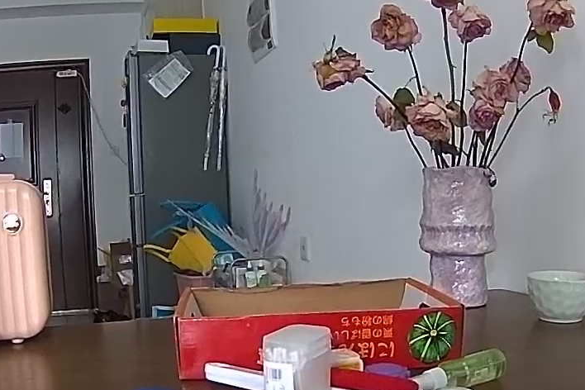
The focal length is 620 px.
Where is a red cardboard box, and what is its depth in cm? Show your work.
Pixel: (401, 320)
Endpoints: (176, 334), (463, 322)
Apparent size = √((463 − 176)² + (334 − 322)²) = 287 px
Physical size ≈ 32.0 cm
Distance = focal length × physical size / apparent size = 620 × 32.0 / 287 = 69.1 cm
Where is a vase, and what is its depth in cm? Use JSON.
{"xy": [456, 197], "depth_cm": 95.2}
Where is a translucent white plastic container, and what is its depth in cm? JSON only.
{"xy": [295, 354], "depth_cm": 49.1}
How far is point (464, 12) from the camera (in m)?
0.786
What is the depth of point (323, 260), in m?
2.203
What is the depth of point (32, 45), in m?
4.711
